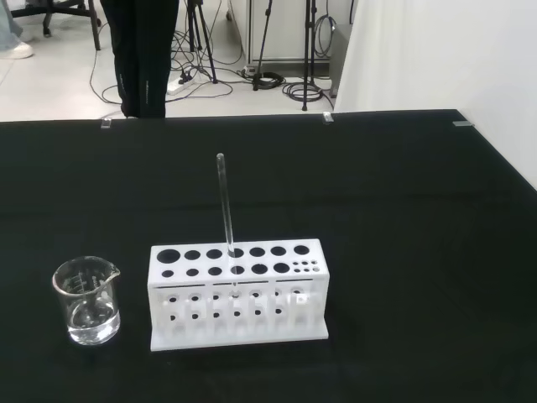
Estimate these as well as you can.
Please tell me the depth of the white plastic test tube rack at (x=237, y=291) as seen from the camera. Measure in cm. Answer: Depth: 65.1cm.
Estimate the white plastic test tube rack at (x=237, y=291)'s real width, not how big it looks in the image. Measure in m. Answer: Just about 0.131m.
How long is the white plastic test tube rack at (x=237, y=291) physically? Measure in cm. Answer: It's 22.5cm long.
